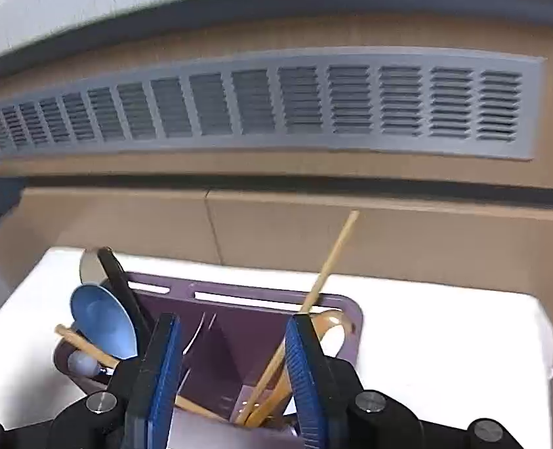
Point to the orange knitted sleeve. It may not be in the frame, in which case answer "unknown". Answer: unknown
Give the pixel coordinates of a purple holder. It may not be in the frame, in which case answer "unknown". Answer: (234, 368)
Find the grey vent grille and give the pixel. It may not be in the frame, in which case answer "unknown". Answer: (267, 105)
Does this frame include the white table? True or false? Answer: true
Of the blue spoon and pixel (34, 405), which one is farther from the camera? It may not be in the frame, in which case answer "unknown". Answer: pixel (34, 405)
depth from camera for pixel (424, 29) Answer: 240 mm
